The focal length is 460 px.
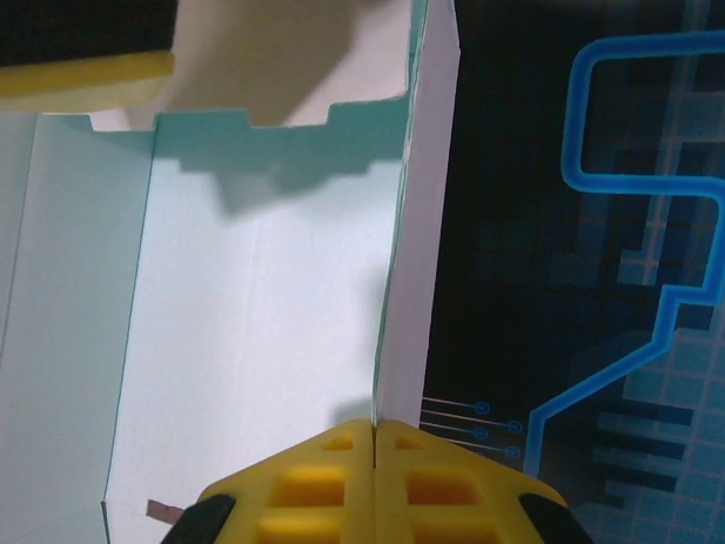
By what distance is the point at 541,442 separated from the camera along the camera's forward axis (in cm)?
53.1

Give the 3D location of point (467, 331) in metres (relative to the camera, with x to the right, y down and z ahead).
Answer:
(0.118, 0.068, 0.520)

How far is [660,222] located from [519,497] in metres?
0.446

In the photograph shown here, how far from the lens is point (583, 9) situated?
1.281 feet

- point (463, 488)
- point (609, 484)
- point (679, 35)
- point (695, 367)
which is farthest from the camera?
point (609, 484)

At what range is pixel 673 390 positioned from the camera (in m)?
0.461

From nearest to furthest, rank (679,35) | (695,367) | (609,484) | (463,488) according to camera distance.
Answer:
(463,488)
(679,35)
(695,367)
(609,484)

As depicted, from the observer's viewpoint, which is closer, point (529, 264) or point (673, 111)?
point (673, 111)

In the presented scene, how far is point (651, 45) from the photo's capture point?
382 millimetres

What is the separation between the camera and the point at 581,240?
44.9 centimetres

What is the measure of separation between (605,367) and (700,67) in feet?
0.951

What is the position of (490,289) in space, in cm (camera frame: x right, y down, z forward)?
(13.8, 1.9, 49.6)

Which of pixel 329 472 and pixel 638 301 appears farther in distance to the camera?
pixel 638 301

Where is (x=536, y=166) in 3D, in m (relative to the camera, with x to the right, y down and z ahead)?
(0.168, -0.102, 0.442)

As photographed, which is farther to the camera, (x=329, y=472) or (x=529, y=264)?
(x=529, y=264)

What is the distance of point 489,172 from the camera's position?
1.505 feet

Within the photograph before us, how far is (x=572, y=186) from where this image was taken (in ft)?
1.432

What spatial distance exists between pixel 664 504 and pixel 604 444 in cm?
9.3

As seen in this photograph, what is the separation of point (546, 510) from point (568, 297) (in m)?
0.452

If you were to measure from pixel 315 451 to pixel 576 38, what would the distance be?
17.50 inches

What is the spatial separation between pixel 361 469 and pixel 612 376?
1.617 ft

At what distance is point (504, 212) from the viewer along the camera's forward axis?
0.465 m

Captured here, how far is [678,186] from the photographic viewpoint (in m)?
0.406
